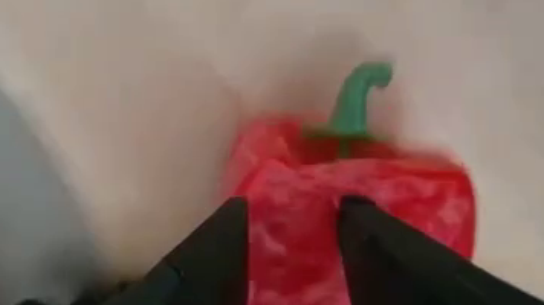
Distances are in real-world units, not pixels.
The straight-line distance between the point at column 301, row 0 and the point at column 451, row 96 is 58 mm.
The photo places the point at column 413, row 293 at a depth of 73 mm.
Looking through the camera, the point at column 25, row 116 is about 156 mm away.
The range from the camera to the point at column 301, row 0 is 141 mm.
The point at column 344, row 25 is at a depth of 145 mm.
